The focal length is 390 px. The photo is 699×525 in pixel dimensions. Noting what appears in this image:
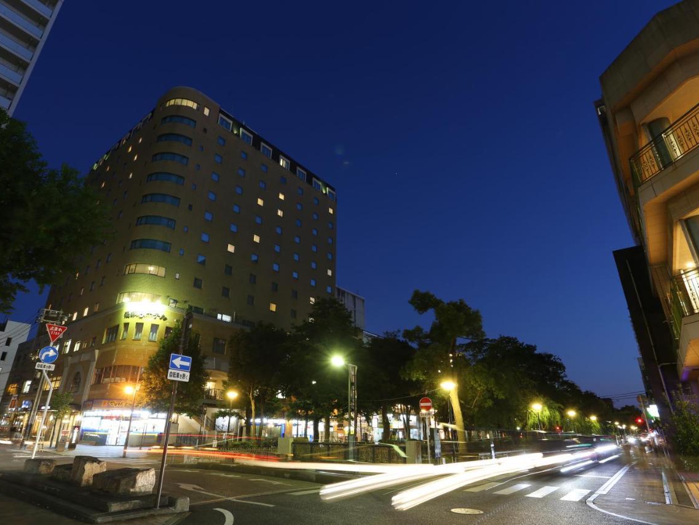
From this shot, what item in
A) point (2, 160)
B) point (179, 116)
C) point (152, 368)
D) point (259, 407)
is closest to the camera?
point (2, 160)

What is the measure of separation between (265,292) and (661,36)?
62580mm

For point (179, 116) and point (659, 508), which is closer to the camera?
point (659, 508)

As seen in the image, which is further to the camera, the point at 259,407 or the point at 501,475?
the point at 259,407

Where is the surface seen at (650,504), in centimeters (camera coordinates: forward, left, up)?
(1027, -777, -625)

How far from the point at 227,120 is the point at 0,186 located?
71.4 metres

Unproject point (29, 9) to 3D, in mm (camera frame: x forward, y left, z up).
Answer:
(46087, 38995, 30735)

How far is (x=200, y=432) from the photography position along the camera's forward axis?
48381mm

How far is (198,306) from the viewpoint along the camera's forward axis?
187 ft

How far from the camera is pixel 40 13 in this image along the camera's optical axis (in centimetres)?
4680

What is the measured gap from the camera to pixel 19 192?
926cm

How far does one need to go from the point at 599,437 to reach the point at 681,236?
261ft

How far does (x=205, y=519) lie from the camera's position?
8.31 meters

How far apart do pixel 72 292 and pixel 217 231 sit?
2578 centimetres

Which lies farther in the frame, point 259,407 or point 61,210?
point 259,407

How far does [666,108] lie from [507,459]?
20.4m

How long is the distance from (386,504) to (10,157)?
44.1ft

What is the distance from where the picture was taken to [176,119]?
6489 centimetres

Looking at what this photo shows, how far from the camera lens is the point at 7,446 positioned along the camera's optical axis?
33342 millimetres

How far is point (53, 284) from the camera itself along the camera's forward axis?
12.7 metres

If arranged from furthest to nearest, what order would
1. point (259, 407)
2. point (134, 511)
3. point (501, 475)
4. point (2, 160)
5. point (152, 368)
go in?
1. point (259, 407)
2. point (152, 368)
3. point (501, 475)
4. point (2, 160)
5. point (134, 511)

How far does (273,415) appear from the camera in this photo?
53.6 m

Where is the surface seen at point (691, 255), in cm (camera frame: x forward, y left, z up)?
(1206, -1037, 23)
